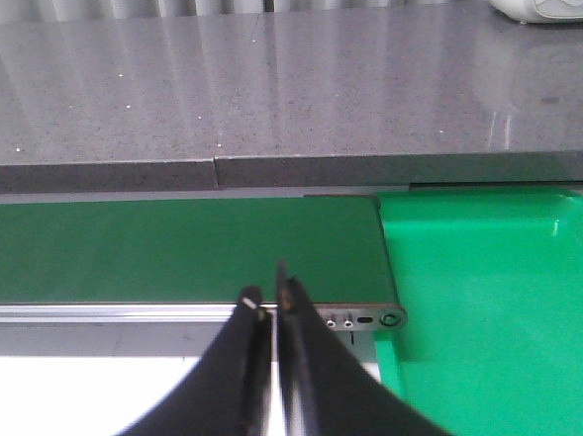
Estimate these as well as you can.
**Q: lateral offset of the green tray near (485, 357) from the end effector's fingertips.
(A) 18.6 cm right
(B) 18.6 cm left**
A

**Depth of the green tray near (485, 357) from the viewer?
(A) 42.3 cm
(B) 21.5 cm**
A

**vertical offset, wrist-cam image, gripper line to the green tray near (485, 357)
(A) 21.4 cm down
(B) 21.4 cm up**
A

